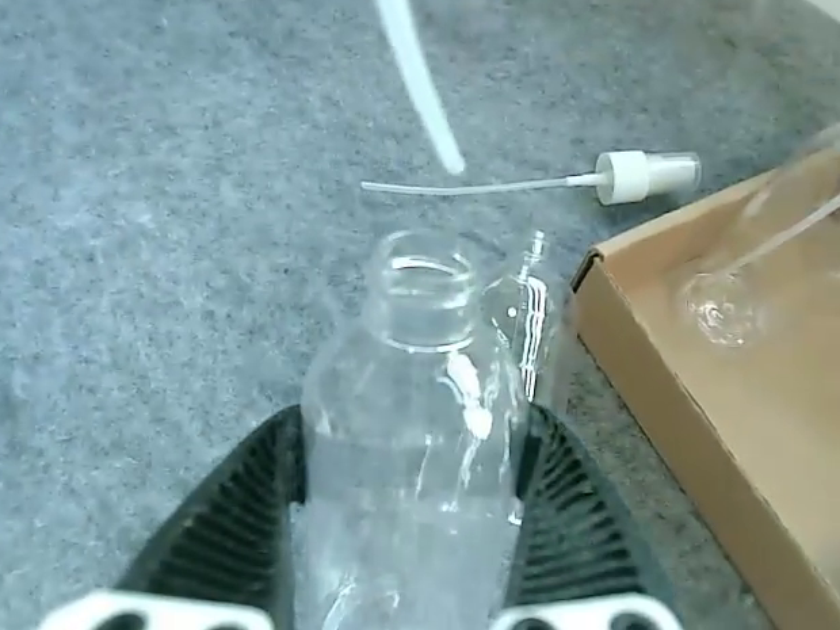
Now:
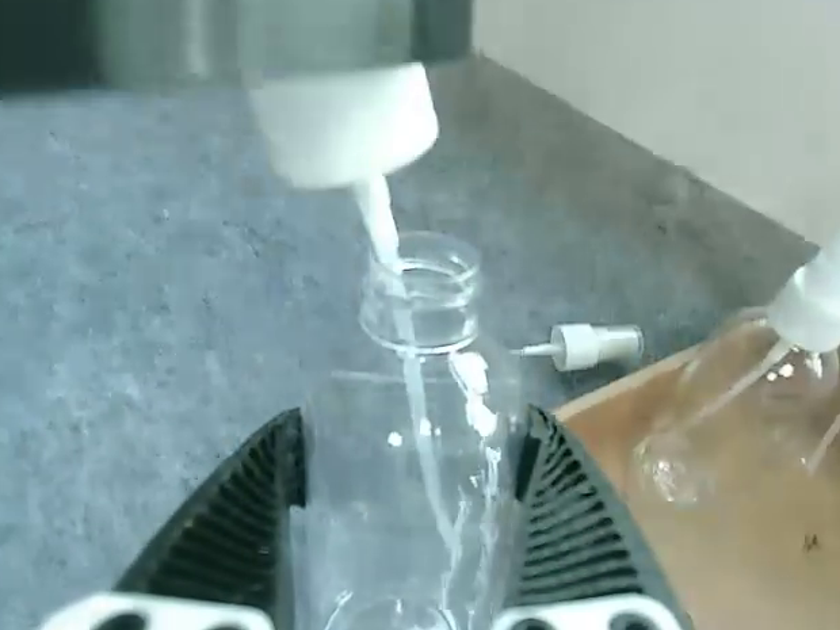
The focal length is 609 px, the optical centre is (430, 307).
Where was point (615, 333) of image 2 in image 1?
[670, 163]
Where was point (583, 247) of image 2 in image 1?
[638, 62]
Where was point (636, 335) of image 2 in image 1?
[693, 165]
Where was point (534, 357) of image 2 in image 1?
[577, 187]
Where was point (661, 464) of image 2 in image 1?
[709, 304]
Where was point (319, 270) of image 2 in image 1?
[338, 88]
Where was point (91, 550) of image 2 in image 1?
[119, 378]
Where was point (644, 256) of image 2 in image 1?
[707, 74]
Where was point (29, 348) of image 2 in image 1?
[32, 173]
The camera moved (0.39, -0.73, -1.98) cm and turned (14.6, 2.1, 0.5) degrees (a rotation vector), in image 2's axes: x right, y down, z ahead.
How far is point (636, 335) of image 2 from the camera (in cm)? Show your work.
Match in image 1: (693, 165)
Lens distortion: small
With the camera's turn undone = (693, 165) rotated by (-14.6, -2.1, -0.5) degrees = (660, 322)
Disparity in x = 660 - 636 = 24 px
Pixels from centre = 660 - 430 = 230 px
Depth = (focal length * move right - pixels from centre * move ahead) / disparity = (609 * 0.39 - 230 * (-1.98)) / 24 = (237.51 - (-455.4)) / 24 = 692.91 / 24 = 28.9 cm
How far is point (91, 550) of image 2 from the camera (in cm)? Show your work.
Match in image 1: (119, 378)
Lens distortion: small
With the camera's turn undone = (119, 378) rotated by (-14.6, -2.1, -0.5) degrees = (69, 550)
Disparity in x = 69 - 91 = -22 px
Pixels from centre = 69 - 430 = -361 px
Depth = (focal length * move right - pixels from centre * move ahead) / disparity = (609 * 0.39 - (-361) * (-1.98)) / (-22) = (237.51 - 714.78) / (-22) = -477.27 / (-22) = 21.7 cm
